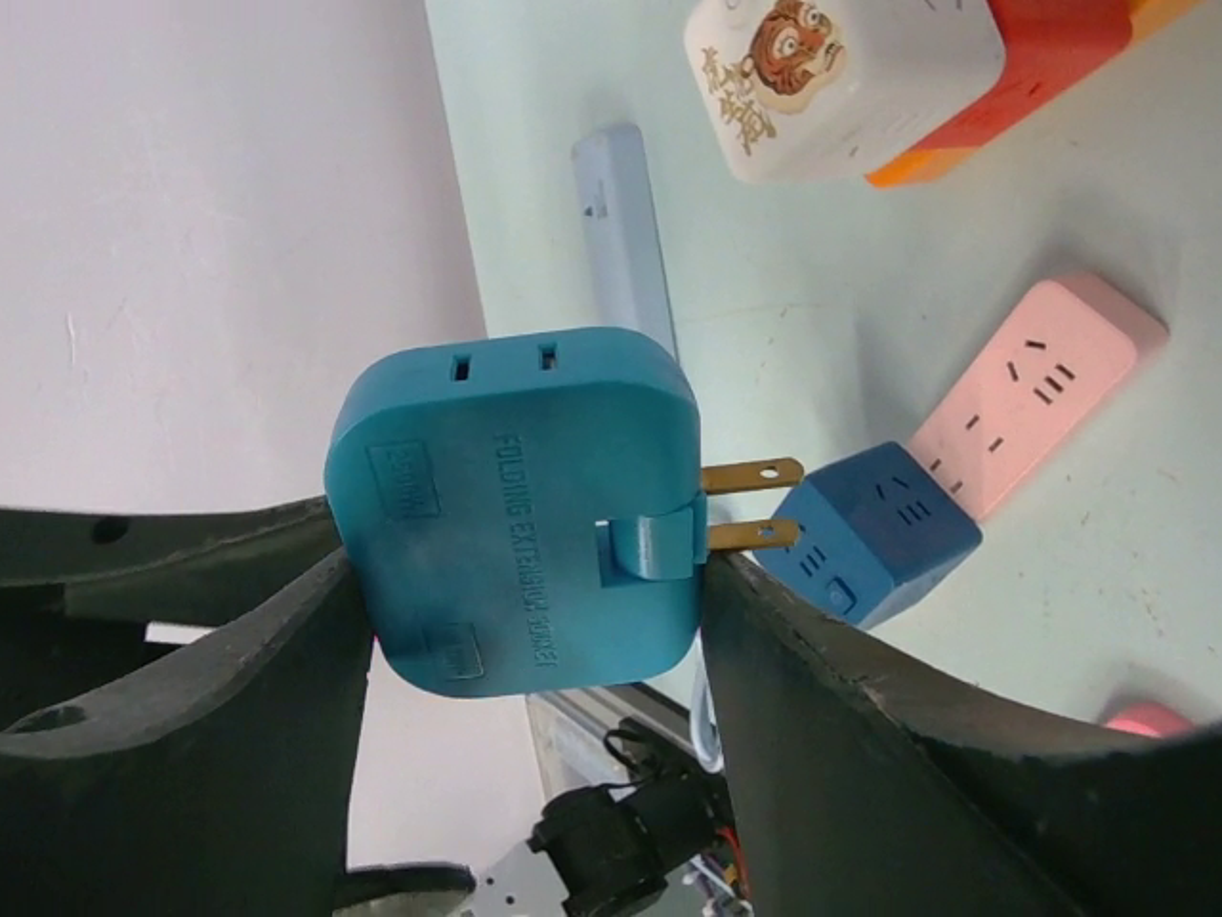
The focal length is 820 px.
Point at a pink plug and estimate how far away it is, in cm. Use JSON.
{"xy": [1077, 339], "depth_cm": 28.9}
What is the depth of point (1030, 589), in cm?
36.3
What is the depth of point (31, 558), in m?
0.181
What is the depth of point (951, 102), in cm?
22.2
